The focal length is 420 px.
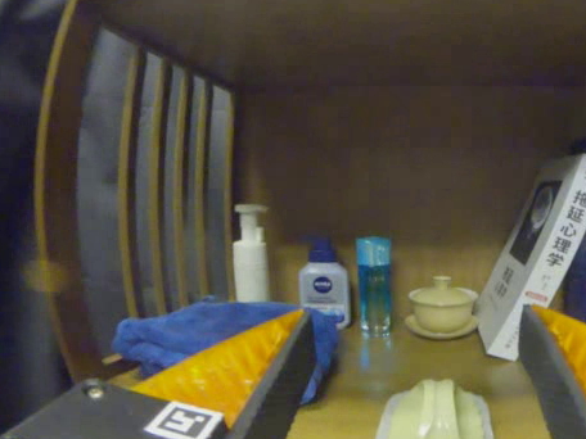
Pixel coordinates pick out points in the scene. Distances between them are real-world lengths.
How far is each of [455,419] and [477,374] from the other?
159 mm

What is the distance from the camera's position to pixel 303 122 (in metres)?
0.566

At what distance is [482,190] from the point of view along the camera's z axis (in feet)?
1.644

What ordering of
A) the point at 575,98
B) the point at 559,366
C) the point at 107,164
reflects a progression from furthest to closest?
the point at 107,164, the point at 575,98, the point at 559,366

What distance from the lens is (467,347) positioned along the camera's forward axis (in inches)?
16.24

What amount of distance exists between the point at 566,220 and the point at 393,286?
0.869 feet

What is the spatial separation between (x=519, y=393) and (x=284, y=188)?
1.354 ft

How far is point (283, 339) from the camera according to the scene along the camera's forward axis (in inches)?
5.28

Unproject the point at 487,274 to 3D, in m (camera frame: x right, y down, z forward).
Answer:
(0.247, 0.089, 0.504)

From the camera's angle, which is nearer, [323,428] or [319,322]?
[323,428]

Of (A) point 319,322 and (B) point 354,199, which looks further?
(B) point 354,199

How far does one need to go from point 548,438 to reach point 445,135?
0.429m

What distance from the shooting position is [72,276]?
30.2 cm

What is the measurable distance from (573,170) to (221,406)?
14.90 inches

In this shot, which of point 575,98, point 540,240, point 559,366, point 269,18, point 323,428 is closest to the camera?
point 559,366

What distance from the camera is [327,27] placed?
1.104 feet

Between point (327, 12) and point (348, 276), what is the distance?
1.219 ft

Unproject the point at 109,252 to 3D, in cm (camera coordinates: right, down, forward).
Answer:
(-31.8, 7.4, 67.4)

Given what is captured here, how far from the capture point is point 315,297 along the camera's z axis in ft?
1.637

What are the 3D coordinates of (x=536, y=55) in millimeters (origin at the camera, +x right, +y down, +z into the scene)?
(250, -197, 356)

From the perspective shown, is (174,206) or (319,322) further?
(174,206)

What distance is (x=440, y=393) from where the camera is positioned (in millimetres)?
238

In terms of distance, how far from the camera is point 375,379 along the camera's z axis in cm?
36.8
